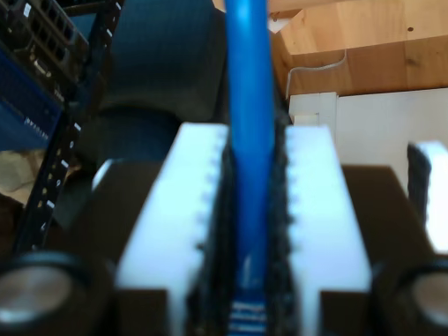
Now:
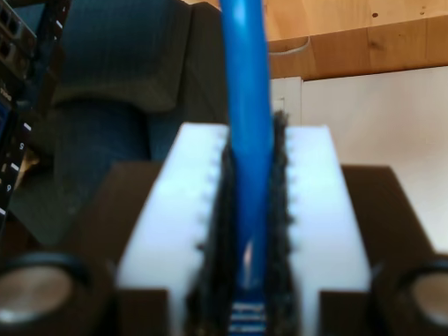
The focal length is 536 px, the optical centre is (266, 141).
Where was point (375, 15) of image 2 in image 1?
[410, 29]
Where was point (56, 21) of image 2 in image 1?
[107, 30]
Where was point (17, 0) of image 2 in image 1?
[71, 9]
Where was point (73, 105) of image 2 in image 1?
[116, 113]
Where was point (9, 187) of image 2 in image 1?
[58, 182]
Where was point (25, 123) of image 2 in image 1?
[75, 123]
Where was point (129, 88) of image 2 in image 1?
[169, 98]
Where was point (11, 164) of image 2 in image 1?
[62, 161]
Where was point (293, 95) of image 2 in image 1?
[327, 111]
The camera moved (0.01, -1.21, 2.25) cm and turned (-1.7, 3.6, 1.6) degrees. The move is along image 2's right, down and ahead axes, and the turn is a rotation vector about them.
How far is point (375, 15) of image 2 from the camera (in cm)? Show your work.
Same point in image 1: (410, 29)
Lens distortion: small
Without the rotation = (410, 29) rotated by (1.7, -3.6, -1.6) degrees = (372, 11)
Disparity in y = 11 - 15 = -4 px, too small to triangulate
Depth by eye ≈ 76.5 cm
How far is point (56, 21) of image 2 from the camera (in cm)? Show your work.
Same point in image 1: (107, 30)
Lens distortion: small
Without the rotation = (107, 30) rotated by (1.7, -3.6, -1.6) degrees = (65, 16)
Disparity in x = 65 - 56 = 9 px, too small to triangulate
Depth by eye ≈ 59.2 cm
